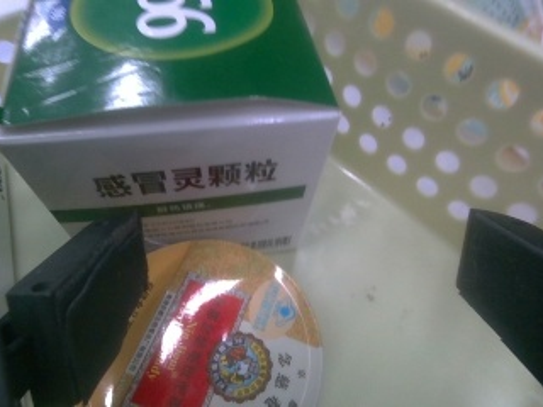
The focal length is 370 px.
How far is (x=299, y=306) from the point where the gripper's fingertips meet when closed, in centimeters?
2.4

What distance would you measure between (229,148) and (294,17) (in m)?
0.042

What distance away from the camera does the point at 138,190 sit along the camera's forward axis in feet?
0.312

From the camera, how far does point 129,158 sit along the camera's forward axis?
8.5cm

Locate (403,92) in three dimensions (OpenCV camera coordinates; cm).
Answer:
(4.8, -4.0, 13.4)

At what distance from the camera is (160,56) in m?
0.087

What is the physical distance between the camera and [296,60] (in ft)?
0.298

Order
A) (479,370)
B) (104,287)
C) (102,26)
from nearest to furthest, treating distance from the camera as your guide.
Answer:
1. (104,287)
2. (102,26)
3. (479,370)

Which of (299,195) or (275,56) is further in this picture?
(299,195)

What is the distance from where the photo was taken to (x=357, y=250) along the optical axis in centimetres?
15.5

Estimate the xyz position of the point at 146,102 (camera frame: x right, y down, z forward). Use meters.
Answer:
(-0.027, -0.022, 0.079)

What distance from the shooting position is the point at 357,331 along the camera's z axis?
0.450 ft

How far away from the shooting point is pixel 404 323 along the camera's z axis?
0.462 feet

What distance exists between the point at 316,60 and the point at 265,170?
1.21 inches

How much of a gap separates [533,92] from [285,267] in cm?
9.9

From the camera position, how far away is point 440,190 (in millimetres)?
146

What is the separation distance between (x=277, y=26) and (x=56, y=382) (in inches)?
3.66

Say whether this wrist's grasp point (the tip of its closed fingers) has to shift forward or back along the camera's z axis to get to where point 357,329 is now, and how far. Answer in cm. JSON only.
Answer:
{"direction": "forward", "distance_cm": 2.4}

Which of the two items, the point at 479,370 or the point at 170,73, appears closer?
the point at 170,73

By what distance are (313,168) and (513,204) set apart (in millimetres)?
77

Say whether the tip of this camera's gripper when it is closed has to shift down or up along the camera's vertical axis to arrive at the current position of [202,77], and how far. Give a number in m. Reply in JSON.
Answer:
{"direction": "up", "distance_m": 0.036}

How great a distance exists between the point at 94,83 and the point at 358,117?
4.18 inches

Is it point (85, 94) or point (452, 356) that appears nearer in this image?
point (85, 94)

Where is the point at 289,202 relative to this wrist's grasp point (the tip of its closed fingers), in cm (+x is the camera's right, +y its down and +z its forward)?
(-0.2, -0.8, 0.2)

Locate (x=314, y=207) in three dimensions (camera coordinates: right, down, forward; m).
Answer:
(0.019, 0.002, 0.163)

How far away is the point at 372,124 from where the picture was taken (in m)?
0.151

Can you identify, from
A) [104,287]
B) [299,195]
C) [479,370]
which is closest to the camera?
[104,287]
